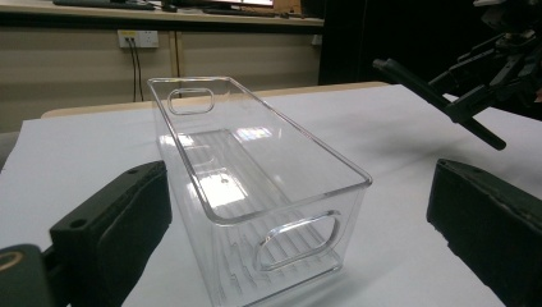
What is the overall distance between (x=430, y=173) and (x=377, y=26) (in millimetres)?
1453

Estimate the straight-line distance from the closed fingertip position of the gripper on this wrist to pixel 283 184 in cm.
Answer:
15.4

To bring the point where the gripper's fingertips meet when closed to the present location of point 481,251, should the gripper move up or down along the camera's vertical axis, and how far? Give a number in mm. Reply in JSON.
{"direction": "down", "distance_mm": 19}

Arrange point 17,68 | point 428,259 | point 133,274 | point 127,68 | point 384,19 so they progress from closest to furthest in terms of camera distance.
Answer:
point 133,274, point 428,259, point 17,68, point 127,68, point 384,19

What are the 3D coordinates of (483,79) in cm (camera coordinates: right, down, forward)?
(25.1, -8.6, 32.2)

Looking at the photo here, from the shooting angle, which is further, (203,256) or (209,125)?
(209,125)

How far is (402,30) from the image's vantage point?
57.49 inches

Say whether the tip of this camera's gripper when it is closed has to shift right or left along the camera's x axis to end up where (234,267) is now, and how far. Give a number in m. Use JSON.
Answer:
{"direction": "left", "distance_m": 0.029}

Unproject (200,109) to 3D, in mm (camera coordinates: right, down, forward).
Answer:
(-91, -57, 360)

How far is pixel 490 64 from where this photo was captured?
314mm

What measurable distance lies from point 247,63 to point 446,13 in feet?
3.476

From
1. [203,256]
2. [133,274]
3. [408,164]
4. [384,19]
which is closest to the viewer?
[133,274]

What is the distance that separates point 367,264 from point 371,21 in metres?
1.586

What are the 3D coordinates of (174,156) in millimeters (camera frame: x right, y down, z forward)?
(-71, 3, 206)

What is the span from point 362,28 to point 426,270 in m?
1.573

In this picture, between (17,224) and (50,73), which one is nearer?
(17,224)

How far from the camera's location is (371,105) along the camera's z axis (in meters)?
0.533

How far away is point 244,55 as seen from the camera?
1.687 m

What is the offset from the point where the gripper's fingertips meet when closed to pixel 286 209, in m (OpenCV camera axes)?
(-0.002, 0.021, 0.023)

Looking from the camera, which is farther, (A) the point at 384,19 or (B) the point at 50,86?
(A) the point at 384,19

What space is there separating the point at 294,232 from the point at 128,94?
1.434 m

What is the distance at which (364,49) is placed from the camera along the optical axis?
1.547 meters

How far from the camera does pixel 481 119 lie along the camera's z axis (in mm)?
504

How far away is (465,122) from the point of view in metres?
0.293

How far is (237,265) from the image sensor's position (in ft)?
0.465

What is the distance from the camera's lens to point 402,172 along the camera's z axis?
0.318m

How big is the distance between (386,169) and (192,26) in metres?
1.023
